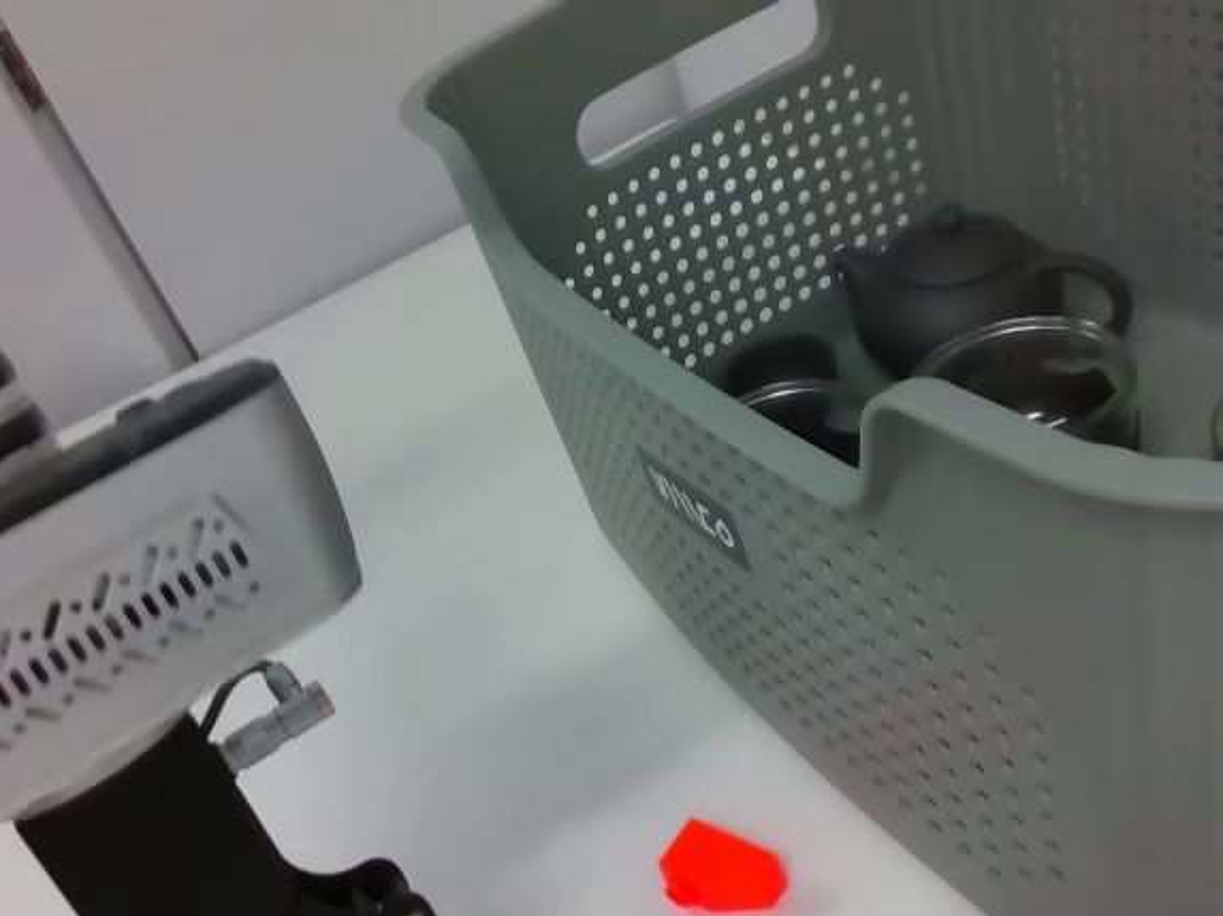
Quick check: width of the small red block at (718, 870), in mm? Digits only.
22
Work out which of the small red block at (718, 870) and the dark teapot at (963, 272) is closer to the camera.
small red block
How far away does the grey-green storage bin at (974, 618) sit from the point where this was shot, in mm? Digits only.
260
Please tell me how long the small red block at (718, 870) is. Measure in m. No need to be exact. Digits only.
0.04
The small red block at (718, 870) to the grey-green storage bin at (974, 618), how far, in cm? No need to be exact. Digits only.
15
